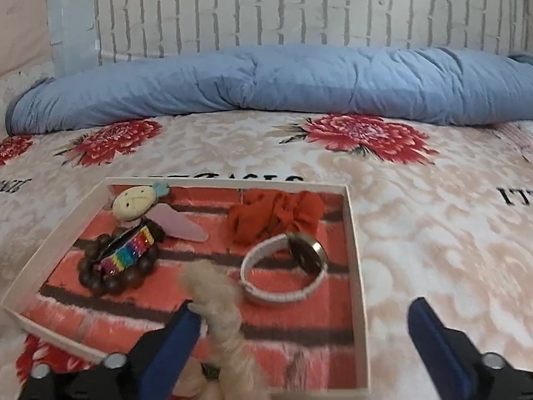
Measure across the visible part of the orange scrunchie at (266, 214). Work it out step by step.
True span: about 10.0 cm
Opposite edges: (227, 220), (324, 206)
Apparent span = sqrt((324 - 227)^2 + (220 - 206)^2) = 98 px
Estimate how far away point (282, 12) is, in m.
0.874
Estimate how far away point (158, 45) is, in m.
0.926
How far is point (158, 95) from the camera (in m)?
0.644
